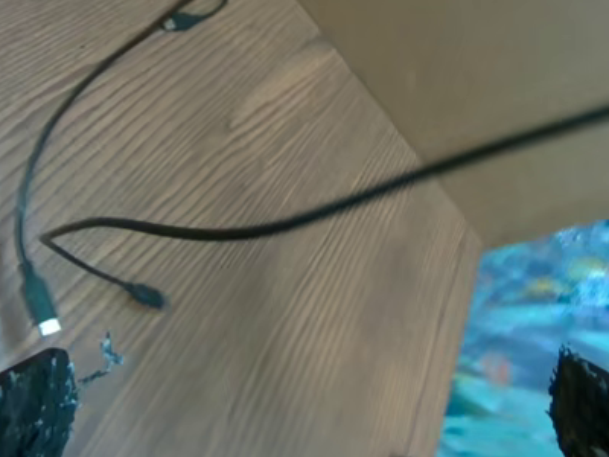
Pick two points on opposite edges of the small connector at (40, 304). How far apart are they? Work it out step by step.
Actual span ≈ 5.3 cm
Opposite edges: (26, 262), (50, 334)
Span in the image = √((50 - 26)² + (334 - 262)²) = 76 px
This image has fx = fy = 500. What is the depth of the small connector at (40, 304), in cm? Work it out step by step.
Depth = focal length · actual span / span in the image = 500 · 5.3 / 76 = 34.9 cm
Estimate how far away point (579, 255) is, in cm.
78.3
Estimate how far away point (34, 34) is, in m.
0.40
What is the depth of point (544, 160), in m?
0.69
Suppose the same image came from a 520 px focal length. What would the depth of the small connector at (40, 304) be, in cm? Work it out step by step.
Depth = focal length · actual span / span in the image = 520 · 5.3 / 76 = 36.3 cm
